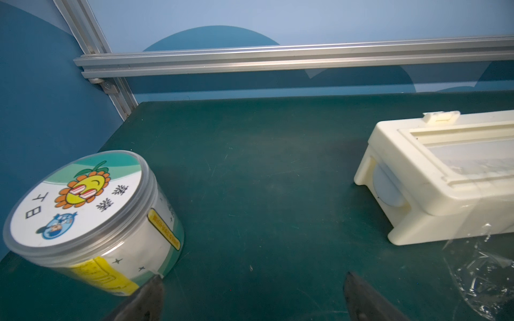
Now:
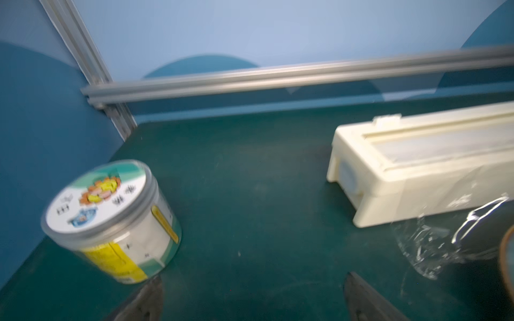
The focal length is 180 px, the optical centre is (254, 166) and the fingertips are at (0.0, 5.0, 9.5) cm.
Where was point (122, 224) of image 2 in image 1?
[109, 235]
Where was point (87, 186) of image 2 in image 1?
[68, 181]
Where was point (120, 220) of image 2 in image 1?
[106, 230]
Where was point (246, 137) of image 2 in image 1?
[260, 125]
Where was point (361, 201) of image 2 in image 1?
[405, 215]
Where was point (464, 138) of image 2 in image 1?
out of view
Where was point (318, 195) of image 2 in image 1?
[343, 200]
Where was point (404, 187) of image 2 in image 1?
[476, 206]
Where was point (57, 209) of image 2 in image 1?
[27, 212]
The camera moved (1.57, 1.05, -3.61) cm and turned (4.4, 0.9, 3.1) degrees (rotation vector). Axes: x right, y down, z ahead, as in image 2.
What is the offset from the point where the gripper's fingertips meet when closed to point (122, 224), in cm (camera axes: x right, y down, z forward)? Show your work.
Match in image 1: (109, 235)
Lens distortion: small
With the camera's turn undone = (109, 235) rotated by (-4.4, -0.9, -3.1) degrees = (104, 261)
Shift in y = 261 - 224 = 37 px
Pixels from centre = 261 - 166 = 95 px
Depth = (focal length · move down - pixels from centre · move ahead) / shift = (180 · 1.05 - 95 · (-3.61)) / 37 = (189 - (-342.95)) / 37 = 531.95 / 37 = 14.4 cm
Right of the camera ≈ -10.6 cm
Down from the camera ≈ 4.3 cm
Offset = (right, down, depth) - fingertips = (-10.6, 4.3, 14.4) - (0.0, 5.0, 9.5) = (-10.6, -0.7, 4.9) cm
Between the fingers? no
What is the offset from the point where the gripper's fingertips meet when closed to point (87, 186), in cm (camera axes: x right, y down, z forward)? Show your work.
Match in image 1: (68, 181)
Lens distortion: small
With the camera's turn undone = (68, 181) rotated by (-4.4, -0.9, -3.1) degrees = (61, 206)
Shift in x = 61 - 87 = -26 px
Pixels from centre = 61 - 254 = -193 px
Depth = (focal length · move right - pixels from centre · move ahead) / shift = (180 · 1.57 - (-193) · (-3.61)) / (-26) = (282.6 - 696.73) / (-26) = -414.13 / (-26) = 15.9 cm
Right of the camera ≈ -14.8 cm
Down from the camera ≈ 1.5 cm
Offset = (right, down, depth) - fingertips = (-14.8, 1.5, 15.9) - (0.0, 5.0, 9.5) = (-14.8, -3.5, 6.4) cm
Between the fingers? no
